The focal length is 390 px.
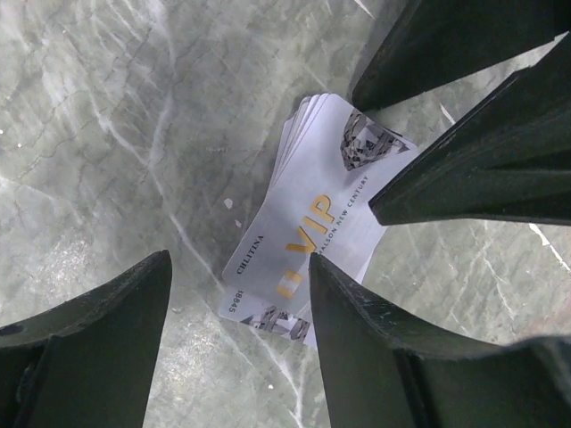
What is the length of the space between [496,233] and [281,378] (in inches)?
5.39

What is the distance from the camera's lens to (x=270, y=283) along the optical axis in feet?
0.524

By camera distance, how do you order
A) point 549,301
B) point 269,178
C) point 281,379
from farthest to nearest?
point 549,301
point 281,379
point 269,178

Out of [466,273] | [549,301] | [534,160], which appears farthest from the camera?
[549,301]

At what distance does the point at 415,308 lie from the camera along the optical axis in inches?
8.18

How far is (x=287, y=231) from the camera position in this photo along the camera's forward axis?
15.7 cm

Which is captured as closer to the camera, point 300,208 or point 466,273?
point 300,208

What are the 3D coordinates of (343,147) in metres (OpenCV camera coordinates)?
(0.023, -0.027, 0.158)

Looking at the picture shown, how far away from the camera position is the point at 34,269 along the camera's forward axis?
0.146 m

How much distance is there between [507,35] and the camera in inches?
5.70

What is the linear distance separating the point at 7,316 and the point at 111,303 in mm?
92

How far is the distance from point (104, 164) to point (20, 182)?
0.032 metres

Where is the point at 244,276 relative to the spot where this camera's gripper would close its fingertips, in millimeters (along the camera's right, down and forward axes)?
(1, 7, 7)

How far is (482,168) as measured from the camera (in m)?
0.110

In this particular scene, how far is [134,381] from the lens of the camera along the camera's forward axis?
10.1 cm

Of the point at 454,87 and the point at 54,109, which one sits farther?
the point at 454,87

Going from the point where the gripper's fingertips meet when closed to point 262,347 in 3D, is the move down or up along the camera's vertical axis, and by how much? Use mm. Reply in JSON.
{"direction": "down", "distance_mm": 46}

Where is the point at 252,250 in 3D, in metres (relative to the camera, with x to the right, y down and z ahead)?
(-0.014, 0.014, 0.154)

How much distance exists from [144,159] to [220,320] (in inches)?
3.14

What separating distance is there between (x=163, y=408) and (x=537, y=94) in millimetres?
184

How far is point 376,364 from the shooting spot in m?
0.070

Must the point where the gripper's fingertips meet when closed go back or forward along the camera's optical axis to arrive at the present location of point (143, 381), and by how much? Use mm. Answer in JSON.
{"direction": "back", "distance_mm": 40}

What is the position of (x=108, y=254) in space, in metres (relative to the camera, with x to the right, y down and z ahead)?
(-0.073, 0.017, 0.153)

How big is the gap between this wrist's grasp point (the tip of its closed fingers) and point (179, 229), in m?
0.032

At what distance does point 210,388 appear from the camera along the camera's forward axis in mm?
180

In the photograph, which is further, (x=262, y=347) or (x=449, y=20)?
(x=262, y=347)

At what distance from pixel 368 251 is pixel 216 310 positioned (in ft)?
0.240
